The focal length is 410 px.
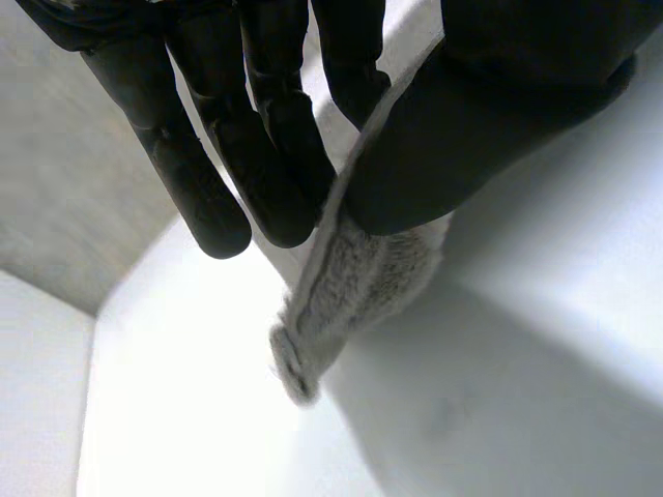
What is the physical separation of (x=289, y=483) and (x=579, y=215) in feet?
0.587

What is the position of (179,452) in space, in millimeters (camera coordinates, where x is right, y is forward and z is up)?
(-100, 263, -131)

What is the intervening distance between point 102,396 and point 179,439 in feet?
0.650

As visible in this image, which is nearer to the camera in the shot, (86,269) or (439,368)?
(439,368)

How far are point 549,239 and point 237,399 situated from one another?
0.651 feet

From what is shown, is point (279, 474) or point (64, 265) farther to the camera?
point (64, 265)

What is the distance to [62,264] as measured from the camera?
592mm

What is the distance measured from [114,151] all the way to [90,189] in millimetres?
65

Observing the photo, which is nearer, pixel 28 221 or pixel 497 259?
pixel 497 259

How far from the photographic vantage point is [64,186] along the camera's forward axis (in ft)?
1.849

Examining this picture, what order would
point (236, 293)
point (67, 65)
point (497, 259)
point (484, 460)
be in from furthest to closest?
point (67, 65) > point (236, 293) > point (497, 259) > point (484, 460)

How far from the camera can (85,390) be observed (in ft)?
1.484

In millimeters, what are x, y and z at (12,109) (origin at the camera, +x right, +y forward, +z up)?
(-406, 513, 182)

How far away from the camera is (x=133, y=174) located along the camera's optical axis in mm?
596

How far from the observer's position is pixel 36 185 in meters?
0.549

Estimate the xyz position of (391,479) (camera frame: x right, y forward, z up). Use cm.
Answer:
(2.3, 15.7, -8.9)

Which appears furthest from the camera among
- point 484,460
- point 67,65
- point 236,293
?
point 67,65

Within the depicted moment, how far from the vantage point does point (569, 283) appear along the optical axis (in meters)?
0.159

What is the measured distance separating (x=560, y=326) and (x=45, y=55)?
0.638 meters

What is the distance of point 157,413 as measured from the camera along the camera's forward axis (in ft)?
1.024

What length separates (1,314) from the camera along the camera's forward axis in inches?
18.59

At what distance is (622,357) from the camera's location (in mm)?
136

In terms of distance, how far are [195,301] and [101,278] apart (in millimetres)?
322
